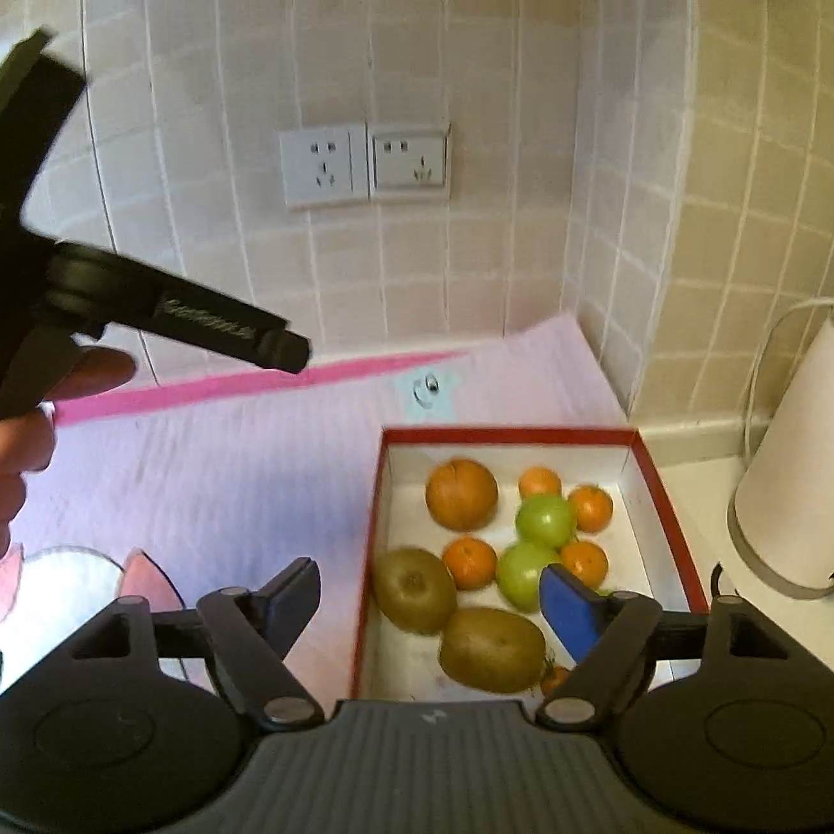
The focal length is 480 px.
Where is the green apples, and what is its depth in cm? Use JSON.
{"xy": [544, 518], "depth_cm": 35.4}
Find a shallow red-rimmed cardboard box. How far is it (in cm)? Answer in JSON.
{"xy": [369, 565], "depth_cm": 30.2}
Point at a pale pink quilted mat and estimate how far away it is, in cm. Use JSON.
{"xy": [225, 475], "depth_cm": 44.2}
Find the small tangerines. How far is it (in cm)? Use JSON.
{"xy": [589, 507], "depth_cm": 37.5}
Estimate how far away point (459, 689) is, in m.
0.294
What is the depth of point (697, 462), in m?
0.492
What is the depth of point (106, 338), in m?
0.479
